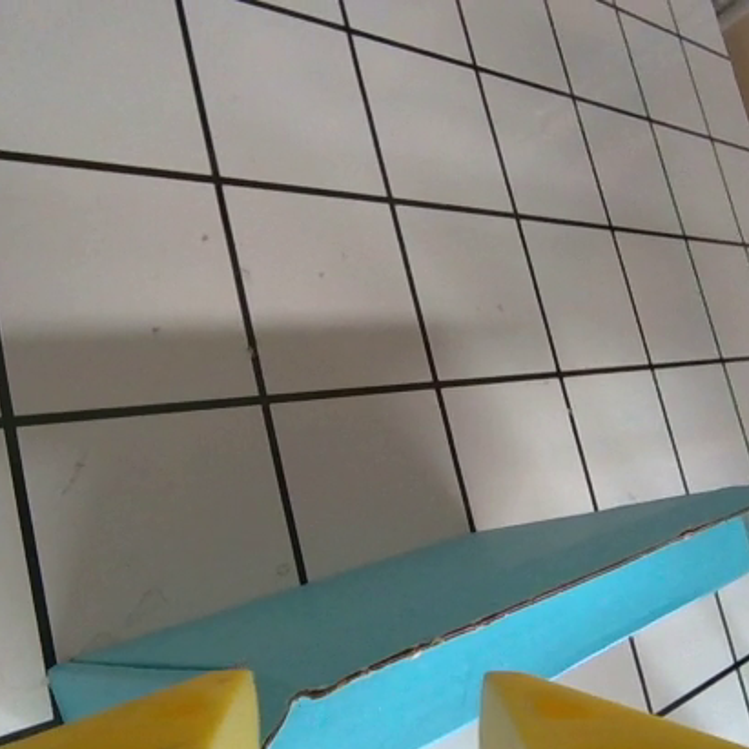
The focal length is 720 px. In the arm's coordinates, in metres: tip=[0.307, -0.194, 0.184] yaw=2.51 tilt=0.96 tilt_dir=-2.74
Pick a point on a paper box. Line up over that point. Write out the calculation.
Paper box: pixel (369, 660)
Spot straight below the gripper: (41, 689)
Offset right in the picture ≈ 0.028 m
Offset up in the picture ≈ 0.007 m
Picture right, in the arm's axes = (cos(yaw), sin(yaw)) = (cos(2.51), sin(2.51)) = (-0.807, 0.590)
Picture up, in the arm's axes = (-sin(yaw), cos(yaw)) = (-0.590, -0.807)
Move = offset right * picture right + offset up * picture up = 0.028 * (-0.807, 0.590) + 0.007 * (-0.590, -0.807) = (-0.027, 0.011) m
New position = tip + move = (0.307, -0.194) + (-0.027, 0.011) = (0.280, -0.183) m
Distance to move = sqrt((-0.027)^2 + 0.011^2) = 0.029 m
Lined up to begin with (within 0.02 m)? 0.029 >= 0.02, so no
